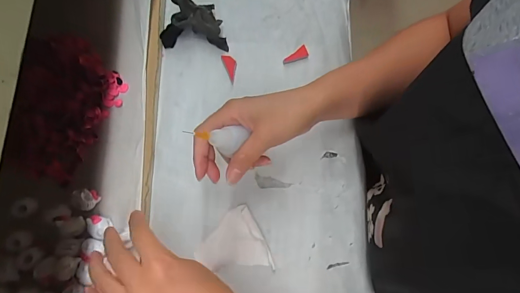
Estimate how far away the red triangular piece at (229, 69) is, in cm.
40.9
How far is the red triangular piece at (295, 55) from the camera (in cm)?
41.0
